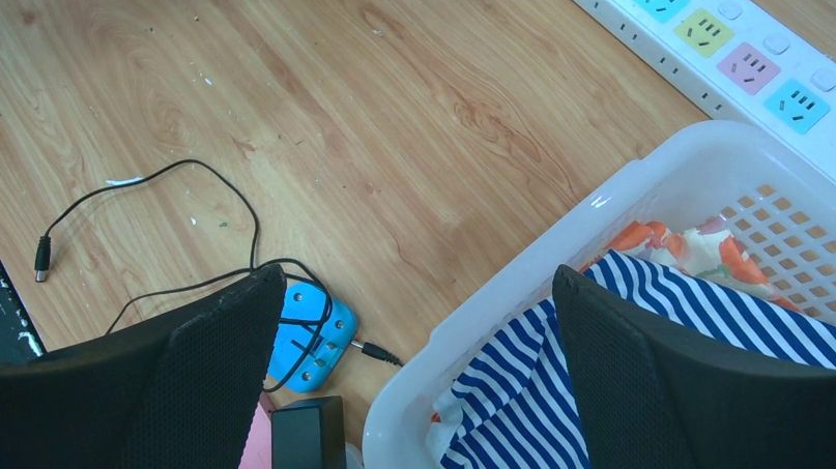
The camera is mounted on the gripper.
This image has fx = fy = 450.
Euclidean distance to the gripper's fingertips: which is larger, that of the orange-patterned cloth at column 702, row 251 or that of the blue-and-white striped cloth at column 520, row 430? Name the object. orange-patterned cloth
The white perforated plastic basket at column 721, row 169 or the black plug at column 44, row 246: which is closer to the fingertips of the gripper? white perforated plastic basket
